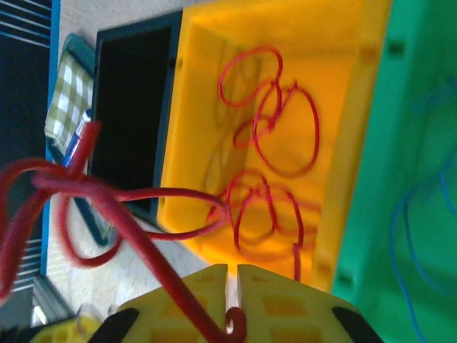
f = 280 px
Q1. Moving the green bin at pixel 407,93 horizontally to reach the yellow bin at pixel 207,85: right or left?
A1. Left

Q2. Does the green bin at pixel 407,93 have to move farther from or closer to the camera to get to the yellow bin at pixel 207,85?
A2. Farther

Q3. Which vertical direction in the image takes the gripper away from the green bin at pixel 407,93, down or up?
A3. Down

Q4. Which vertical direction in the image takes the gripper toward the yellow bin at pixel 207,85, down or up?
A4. Up

